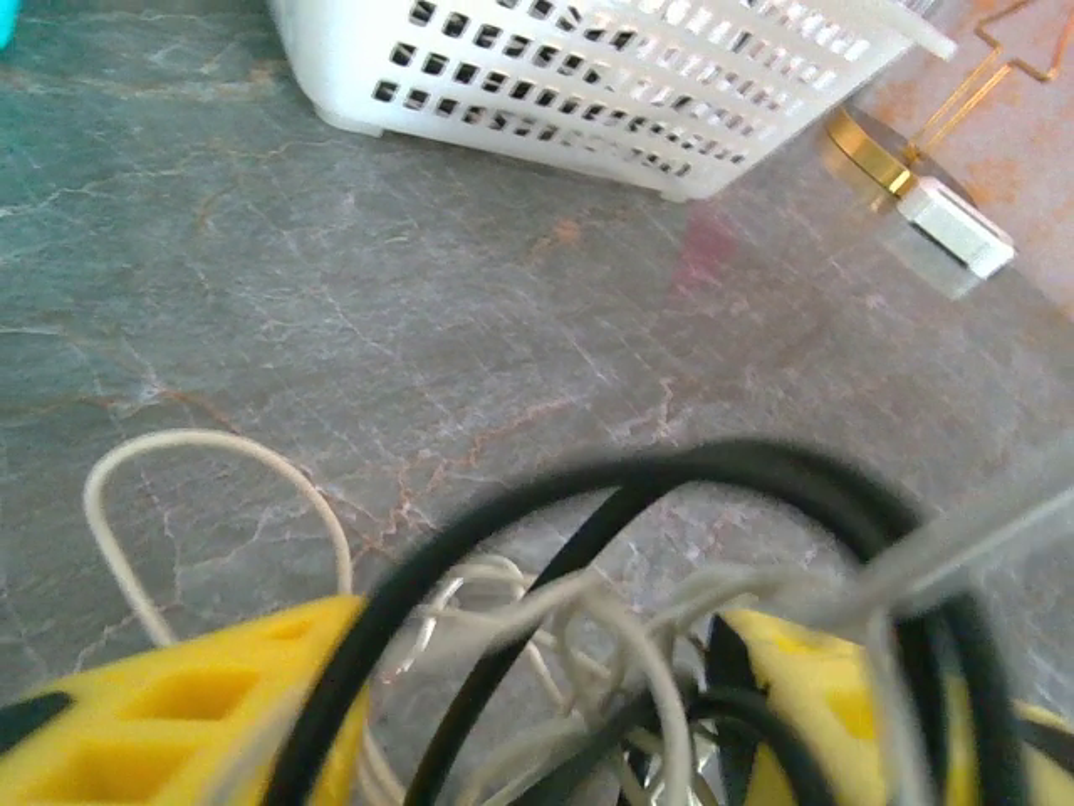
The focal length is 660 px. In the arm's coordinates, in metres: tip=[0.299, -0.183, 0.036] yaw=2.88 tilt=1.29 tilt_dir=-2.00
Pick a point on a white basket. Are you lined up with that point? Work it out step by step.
White basket: at (665, 96)
Spot straight below the gripper: (457, 716)
Gap right in the image: about 0.038 m
Gap up in the image: about 0.201 m
Image right, in the arm's axes = (cos(yaw), sin(yaw)) = (cos(2.88), sin(2.88)) = (-0.966, 0.259)
Image up, in the arm's axes = (-sin(yaw), cos(yaw)) = (-0.259, -0.966)
Move = gap right * image right + gap up * image up = 0.038 * (-0.966, 0.259) + 0.201 * (-0.259, -0.966) = (-0.089, -0.184) m
Target = tip + move = (0.299, -0.183) + (-0.089, -0.184) = (0.210, -0.367) m
Distance to move = sqrt((-0.089)^2 + (-0.184)^2) = 0.204 m
Lined up (within 0.02 m)? 0.204 >= 0.02, so no
